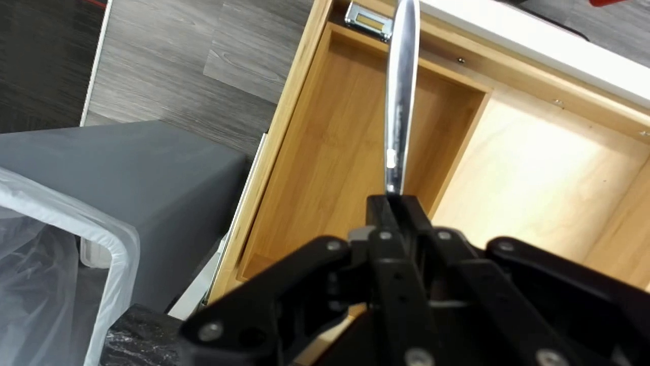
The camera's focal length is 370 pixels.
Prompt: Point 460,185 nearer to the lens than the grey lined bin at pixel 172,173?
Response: Yes

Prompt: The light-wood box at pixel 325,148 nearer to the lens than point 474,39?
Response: No

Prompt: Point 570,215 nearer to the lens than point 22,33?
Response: Yes

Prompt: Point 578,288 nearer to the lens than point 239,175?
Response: Yes

